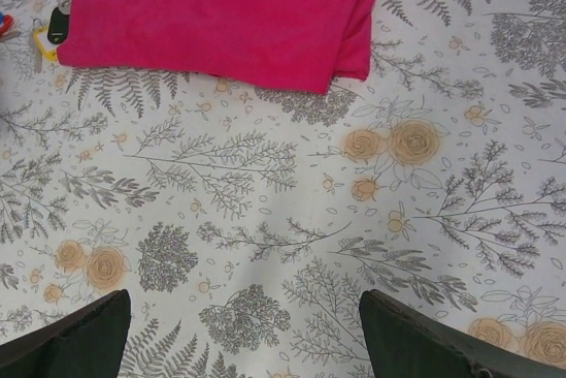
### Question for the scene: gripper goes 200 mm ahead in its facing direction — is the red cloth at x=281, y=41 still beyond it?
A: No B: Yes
B

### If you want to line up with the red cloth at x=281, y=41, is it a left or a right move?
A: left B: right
B

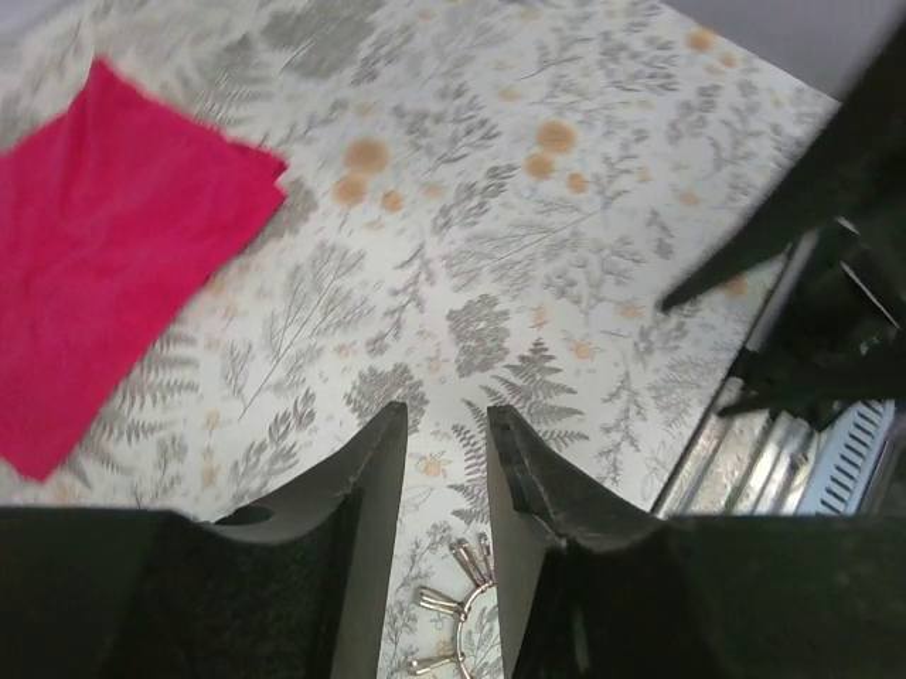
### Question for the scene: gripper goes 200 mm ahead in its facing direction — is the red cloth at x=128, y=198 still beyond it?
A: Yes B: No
A

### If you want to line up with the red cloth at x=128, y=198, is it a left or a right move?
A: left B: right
A

